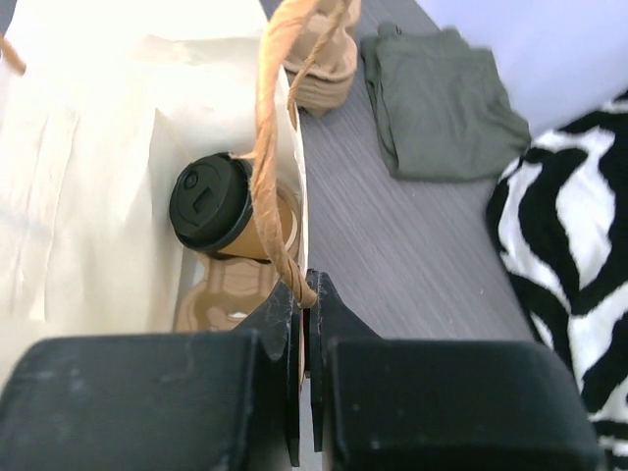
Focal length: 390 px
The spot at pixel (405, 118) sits 54 centimetres from the camera.
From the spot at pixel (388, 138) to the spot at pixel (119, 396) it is 54 centimetres.
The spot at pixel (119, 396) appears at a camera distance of 3 centimetres.
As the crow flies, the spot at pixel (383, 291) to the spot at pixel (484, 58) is 43 centimetres.
